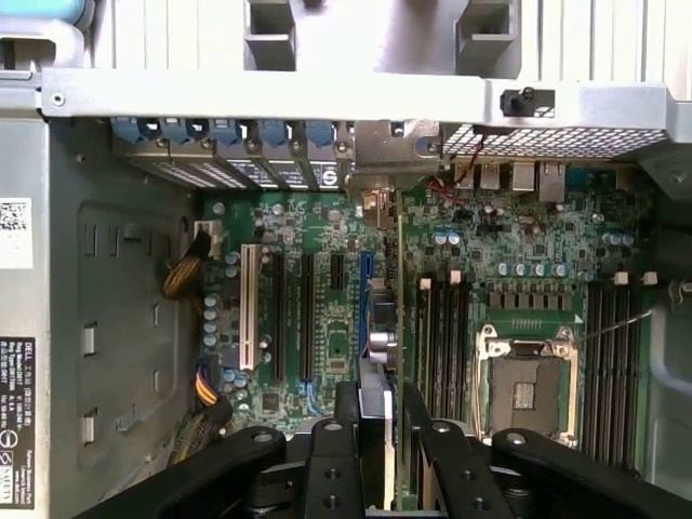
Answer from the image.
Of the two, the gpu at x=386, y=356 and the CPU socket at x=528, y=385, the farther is the CPU socket.
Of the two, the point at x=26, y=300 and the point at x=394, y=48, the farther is the point at x=394, y=48.
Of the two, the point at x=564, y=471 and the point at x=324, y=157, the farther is the point at x=324, y=157.
